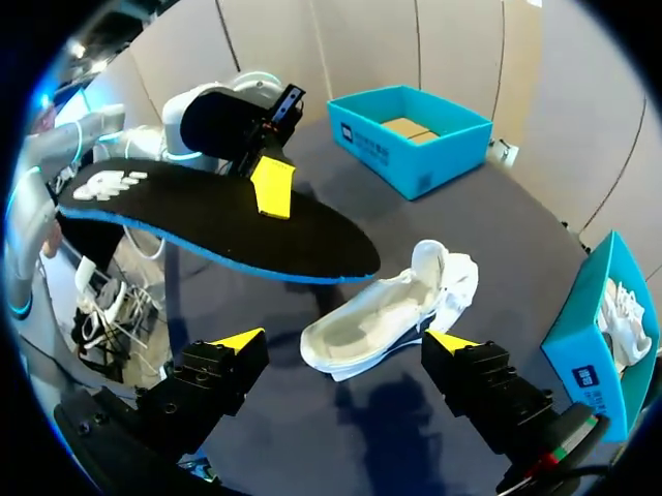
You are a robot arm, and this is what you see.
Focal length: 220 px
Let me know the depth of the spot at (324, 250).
Roughly 12.8 centimeters.

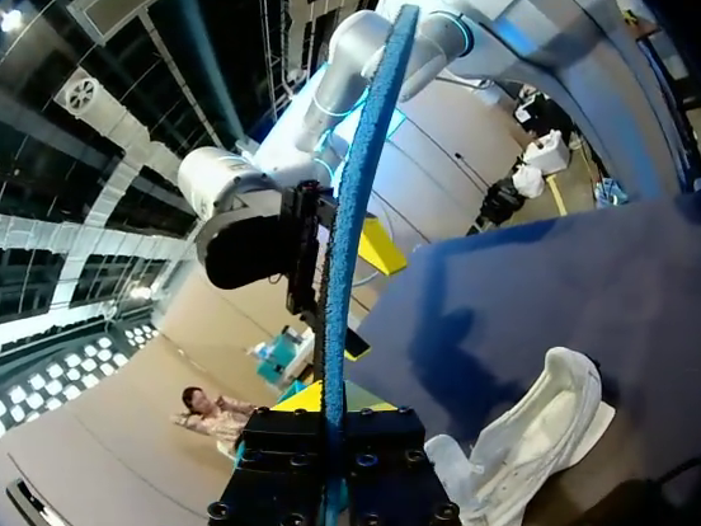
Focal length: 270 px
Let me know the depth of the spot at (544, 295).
Roughly 36.7 centimeters.

